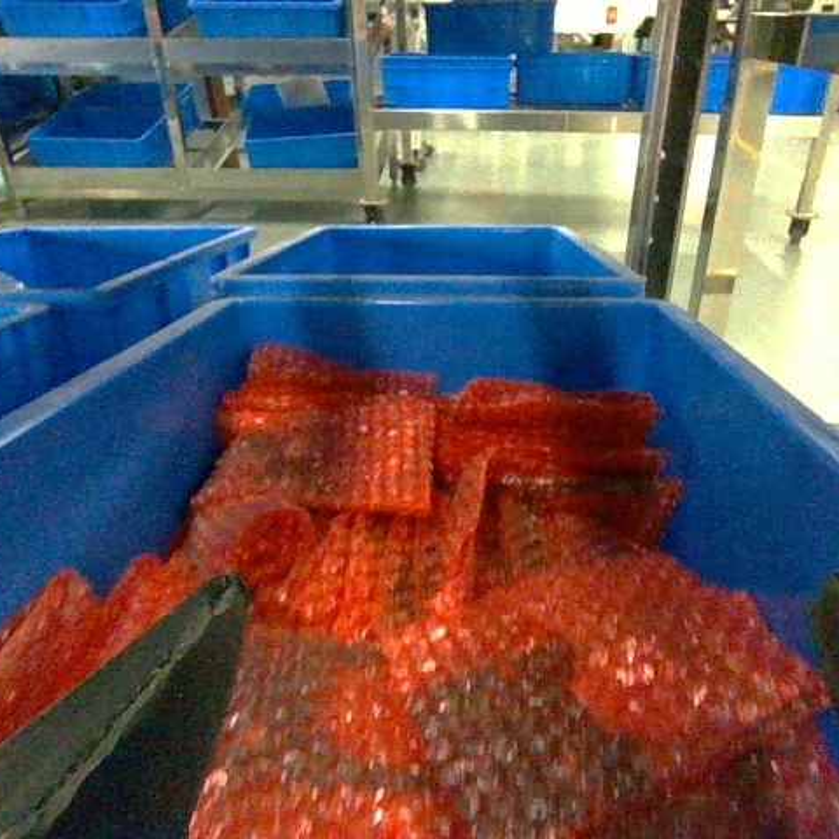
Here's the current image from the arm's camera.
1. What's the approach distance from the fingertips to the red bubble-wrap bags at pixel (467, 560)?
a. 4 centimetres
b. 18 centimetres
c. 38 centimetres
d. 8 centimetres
b
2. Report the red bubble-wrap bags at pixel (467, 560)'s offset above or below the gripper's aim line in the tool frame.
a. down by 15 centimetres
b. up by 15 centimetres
a
